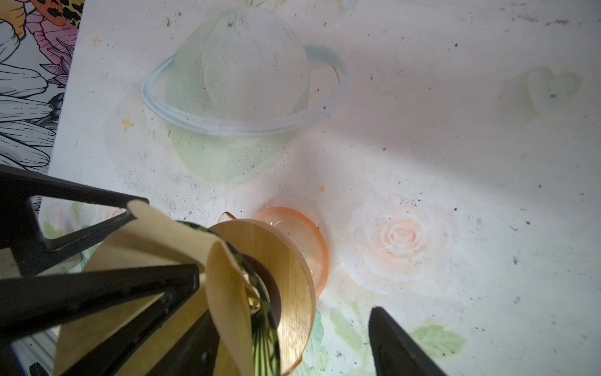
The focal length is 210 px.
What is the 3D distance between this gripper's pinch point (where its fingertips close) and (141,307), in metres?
0.068

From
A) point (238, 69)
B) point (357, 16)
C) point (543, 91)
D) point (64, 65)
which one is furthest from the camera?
point (64, 65)

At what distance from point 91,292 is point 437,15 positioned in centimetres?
29.6

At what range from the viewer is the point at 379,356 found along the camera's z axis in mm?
81

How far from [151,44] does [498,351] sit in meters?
0.504

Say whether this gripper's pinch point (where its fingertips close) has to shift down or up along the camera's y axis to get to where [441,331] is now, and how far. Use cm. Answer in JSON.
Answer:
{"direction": "down", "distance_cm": 6.4}

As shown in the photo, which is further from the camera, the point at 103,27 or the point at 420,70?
the point at 103,27

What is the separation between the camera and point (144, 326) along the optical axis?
0.091m

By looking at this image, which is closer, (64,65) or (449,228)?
(449,228)

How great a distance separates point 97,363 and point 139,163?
282 mm

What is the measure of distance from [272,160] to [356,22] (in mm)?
155

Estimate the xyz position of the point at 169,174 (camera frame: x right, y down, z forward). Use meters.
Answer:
(-0.169, -0.030, 0.283)

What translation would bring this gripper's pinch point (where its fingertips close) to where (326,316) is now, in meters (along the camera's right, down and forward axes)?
(0.035, 0.067, 0.130)

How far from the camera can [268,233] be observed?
132mm

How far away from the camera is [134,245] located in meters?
0.089

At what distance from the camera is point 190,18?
270 mm

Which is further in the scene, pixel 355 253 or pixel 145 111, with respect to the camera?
pixel 145 111

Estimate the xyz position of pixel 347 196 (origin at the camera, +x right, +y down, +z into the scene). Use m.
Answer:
(0.054, -0.001, 0.216)

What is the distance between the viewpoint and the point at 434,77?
19.2 centimetres

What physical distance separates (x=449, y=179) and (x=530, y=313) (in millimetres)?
121

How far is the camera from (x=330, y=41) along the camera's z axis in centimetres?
21.9

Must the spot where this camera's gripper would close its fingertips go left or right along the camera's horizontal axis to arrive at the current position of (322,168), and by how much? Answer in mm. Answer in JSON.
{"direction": "right", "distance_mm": 31}

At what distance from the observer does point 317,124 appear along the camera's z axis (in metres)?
0.224

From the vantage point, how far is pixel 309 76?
225 millimetres

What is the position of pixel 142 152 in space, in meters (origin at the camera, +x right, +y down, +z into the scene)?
(-0.216, -0.062, 0.297)

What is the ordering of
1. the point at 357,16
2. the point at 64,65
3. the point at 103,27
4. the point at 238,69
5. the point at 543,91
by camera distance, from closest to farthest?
the point at 543,91, the point at 357,16, the point at 238,69, the point at 103,27, the point at 64,65

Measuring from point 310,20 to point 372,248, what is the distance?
233mm
